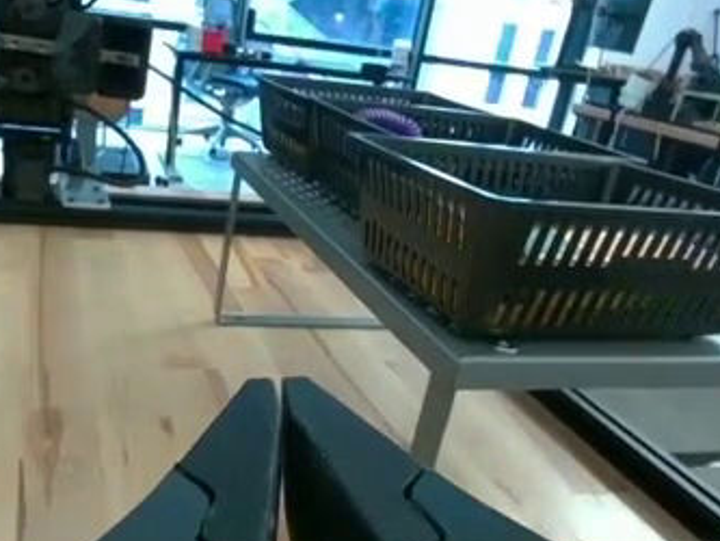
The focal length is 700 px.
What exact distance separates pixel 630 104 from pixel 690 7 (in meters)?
0.802

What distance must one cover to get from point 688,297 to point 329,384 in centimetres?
26.3

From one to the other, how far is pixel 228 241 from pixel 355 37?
3.922 metres

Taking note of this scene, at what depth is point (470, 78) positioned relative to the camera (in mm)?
4416

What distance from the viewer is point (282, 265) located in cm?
70.3

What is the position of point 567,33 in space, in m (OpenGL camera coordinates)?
(1.132, 1.324, -4.300)

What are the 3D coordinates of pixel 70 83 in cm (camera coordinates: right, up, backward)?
(-22.3, 14.6, -52.2)

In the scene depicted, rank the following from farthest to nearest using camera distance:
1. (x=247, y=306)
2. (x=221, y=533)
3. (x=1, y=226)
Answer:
(x=1, y=226), (x=247, y=306), (x=221, y=533)

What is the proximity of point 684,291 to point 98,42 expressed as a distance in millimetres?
437

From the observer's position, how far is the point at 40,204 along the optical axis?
26.73 inches

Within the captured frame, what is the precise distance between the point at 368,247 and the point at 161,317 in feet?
0.911

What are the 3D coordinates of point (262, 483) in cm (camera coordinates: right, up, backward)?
(-1.0, -2.2, -7.1)

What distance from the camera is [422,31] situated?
13.960 feet

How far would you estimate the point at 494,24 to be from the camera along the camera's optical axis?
4.326 metres

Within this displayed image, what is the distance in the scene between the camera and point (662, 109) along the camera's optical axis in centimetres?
300.8

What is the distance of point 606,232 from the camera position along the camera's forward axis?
24.9 cm

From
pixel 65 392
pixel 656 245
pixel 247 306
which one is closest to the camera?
pixel 656 245

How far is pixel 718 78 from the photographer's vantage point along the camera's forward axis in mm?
2824

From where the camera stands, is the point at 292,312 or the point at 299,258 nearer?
the point at 292,312

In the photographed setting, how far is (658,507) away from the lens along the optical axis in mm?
440

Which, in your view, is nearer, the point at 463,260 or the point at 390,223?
the point at 463,260

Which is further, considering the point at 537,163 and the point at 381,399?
the point at 381,399

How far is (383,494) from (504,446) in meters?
0.417
